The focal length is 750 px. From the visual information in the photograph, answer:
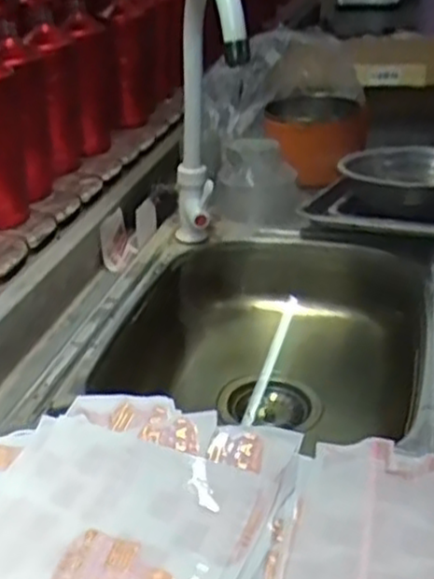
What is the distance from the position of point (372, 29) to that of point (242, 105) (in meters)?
1.24

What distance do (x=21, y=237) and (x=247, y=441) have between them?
436mm

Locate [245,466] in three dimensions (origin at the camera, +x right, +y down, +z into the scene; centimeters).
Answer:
(2.1, 12.5, 52.3)

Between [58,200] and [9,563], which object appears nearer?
[9,563]

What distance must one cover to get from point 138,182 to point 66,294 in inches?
8.46

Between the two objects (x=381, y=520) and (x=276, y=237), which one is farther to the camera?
(x=276, y=237)

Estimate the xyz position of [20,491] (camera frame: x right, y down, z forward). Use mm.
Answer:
(-139, 142, 507)

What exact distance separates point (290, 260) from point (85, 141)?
0.38 meters

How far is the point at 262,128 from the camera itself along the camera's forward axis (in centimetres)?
106.2

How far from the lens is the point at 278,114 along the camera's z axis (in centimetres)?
104.5

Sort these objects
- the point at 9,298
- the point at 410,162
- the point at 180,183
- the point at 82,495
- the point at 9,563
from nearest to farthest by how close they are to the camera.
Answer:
1. the point at 9,563
2. the point at 82,495
3. the point at 9,298
4. the point at 180,183
5. the point at 410,162

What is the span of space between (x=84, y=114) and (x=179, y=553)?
0.79 m

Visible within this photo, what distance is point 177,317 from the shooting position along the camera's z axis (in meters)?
0.99

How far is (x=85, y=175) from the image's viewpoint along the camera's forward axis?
103.5 cm

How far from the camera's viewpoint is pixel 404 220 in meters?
0.83

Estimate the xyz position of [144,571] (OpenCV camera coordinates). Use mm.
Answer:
(-45, 175, 449)

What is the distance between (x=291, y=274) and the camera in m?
0.94

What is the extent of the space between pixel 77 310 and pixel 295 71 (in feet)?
1.58

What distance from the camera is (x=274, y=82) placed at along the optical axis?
1.08 metres

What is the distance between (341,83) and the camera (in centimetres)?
108.0

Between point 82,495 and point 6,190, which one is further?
point 6,190

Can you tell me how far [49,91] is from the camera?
1.01m

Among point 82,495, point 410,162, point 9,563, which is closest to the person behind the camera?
point 9,563
